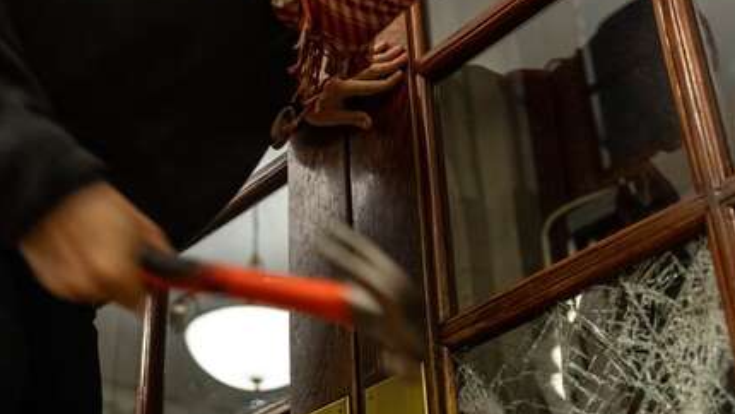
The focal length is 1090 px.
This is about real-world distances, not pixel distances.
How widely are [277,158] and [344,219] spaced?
0.78ft

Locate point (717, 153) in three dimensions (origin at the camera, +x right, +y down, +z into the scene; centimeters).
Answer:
(27, -4, 83)

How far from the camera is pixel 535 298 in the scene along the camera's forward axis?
0.95 metres

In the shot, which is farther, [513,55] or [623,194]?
[513,55]

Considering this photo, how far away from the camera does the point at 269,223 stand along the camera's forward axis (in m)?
1.40

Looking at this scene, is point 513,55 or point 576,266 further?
point 513,55

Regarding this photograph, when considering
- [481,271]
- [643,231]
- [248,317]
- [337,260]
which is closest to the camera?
[337,260]

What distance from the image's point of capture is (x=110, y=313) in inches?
64.2

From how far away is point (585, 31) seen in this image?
3.42ft

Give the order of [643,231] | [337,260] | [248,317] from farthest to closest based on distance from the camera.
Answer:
[248,317]
[643,231]
[337,260]

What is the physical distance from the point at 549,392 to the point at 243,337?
533 millimetres

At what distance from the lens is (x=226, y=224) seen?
1.49 m

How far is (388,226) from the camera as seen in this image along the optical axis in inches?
43.5

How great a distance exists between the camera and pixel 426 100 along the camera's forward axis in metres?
1.15

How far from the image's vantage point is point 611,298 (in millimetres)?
899

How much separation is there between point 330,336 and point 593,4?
420 mm

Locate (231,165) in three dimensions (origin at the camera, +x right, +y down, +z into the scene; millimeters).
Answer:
(-113, -35, 925)

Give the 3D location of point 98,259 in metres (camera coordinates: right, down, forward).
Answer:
(-0.15, 0.03, 0.63)

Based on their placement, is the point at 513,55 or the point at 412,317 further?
the point at 513,55

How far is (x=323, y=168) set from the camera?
3.97 feet

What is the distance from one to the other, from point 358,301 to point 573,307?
0.34m

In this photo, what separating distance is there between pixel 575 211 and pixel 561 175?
6 centimetres

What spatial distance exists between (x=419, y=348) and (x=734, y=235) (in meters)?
0.27
